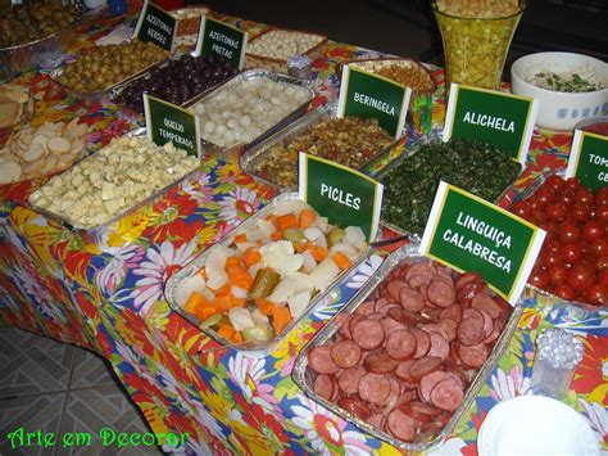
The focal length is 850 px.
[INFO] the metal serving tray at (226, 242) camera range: 111 centimeters
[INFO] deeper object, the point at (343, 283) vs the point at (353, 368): the point at (343, 283)
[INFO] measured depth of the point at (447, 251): 102 centimeters
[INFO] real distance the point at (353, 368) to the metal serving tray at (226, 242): 28 centimeters
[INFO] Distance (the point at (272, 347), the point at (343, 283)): 14 centimeters
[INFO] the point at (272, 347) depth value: 98 centimeters
